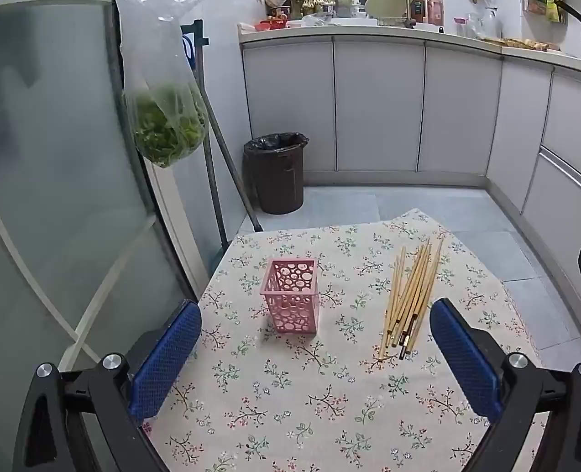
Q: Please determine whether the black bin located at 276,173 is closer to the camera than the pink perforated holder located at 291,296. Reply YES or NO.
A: NO.
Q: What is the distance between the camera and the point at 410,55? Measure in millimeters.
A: Maybe 936 mm.
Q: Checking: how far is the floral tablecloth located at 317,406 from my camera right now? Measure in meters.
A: It's 0.336 m away.
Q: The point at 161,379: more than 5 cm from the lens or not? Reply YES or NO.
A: YES.
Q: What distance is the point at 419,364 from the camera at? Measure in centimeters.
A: It's 35.9 cm away.
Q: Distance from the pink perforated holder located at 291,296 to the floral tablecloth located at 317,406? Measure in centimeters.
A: The distance is about 16.3 cm.
